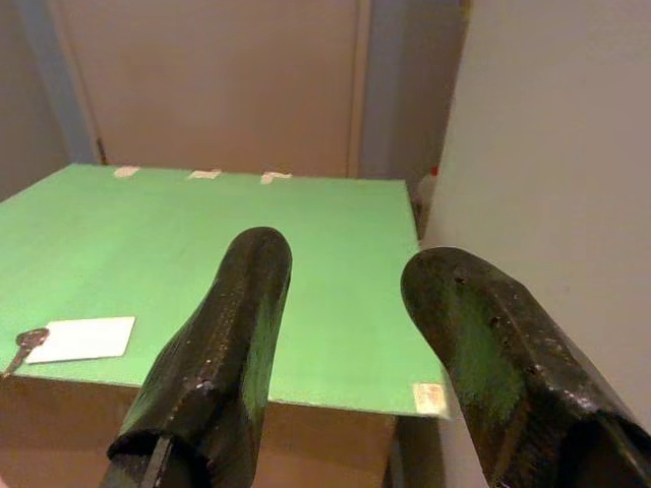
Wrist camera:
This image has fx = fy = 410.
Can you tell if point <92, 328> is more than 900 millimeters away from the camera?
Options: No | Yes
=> No
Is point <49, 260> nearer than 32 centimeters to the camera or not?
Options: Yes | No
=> No
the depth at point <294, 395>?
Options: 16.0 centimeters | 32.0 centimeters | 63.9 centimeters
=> 32.0 centimeters
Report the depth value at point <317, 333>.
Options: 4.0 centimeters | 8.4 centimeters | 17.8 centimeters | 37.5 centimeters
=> 37.5 centimeters
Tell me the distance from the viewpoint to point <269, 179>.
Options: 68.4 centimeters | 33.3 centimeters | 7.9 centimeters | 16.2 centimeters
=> 68.4 centimeters
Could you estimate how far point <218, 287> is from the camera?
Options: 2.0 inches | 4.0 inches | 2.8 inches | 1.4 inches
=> 2.8 inches
